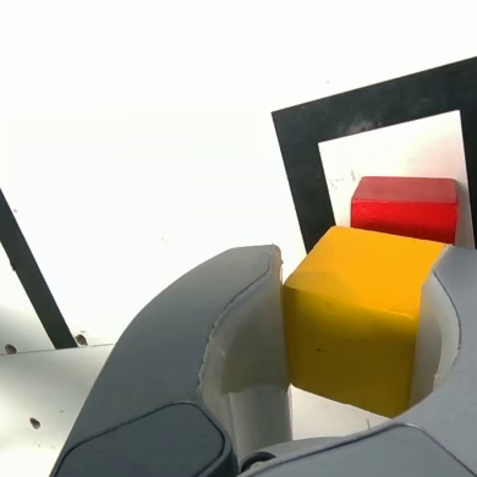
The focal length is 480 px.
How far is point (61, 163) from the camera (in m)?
0.258
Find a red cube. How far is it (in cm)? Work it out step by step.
Position in the image: (405, 206)
Edge pixels: (351, 197), (459, 212)
Size in the image = √((459 − 351)² + (212 − 197)²) = 109 px
Actual size ≈ 4.0 cm
Depth = focal length × actual size / size in the image = 480 × 4.0 / 109 = 17.6 cm
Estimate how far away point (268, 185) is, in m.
0.233
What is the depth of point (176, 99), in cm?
22.7
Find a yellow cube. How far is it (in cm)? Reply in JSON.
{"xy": [356, 316], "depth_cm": 11.4}
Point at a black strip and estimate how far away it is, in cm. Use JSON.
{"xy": [5, 225], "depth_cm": 28.8}
